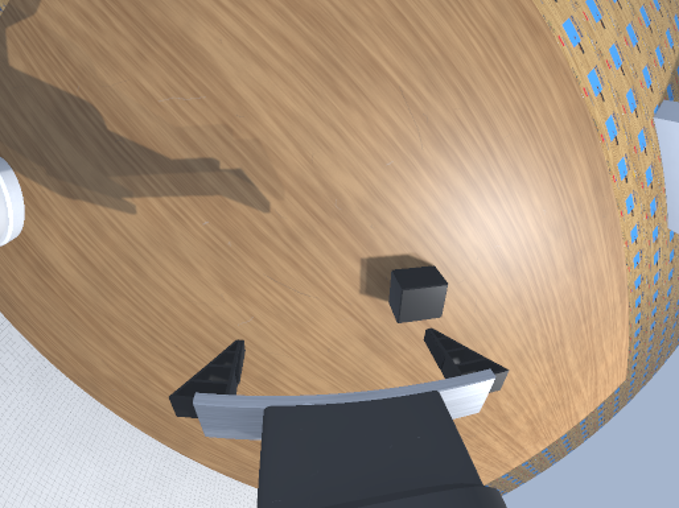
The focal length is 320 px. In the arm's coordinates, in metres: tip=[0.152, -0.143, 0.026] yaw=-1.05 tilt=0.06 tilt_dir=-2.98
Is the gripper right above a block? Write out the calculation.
Block: pixel (416, 293)
Where the gripper would land: (323, 255)
Gap right in the picture ≈ 0.066 m
Gap up in the picture ≈ -0.018 m
Picture right, in the arm's axes = (cos(yaw), sin(yaw)) = (cos(-1.05), sin(-1.05)) = (0.498, -0.867)
Picture up, in the arm's axes = (-sin(yaw), cos(yaw)) = (0.867, 0.498)
Move = gap right × picture right + gap up × picture up = 0.066 × (0.498, -0.867) + (-0.018) × (0.867, 0.498) = (0.017, -0.066) m
New position = tip + move = (0.152, -0.143) + (0.017, -0.066) = (0.169, -0.209) m
Length of the move = √(0.017² + (-0.066)²) = 0.068 m
Lined up (within 0.02 m)? 0.068 ≥ 0.02, so no
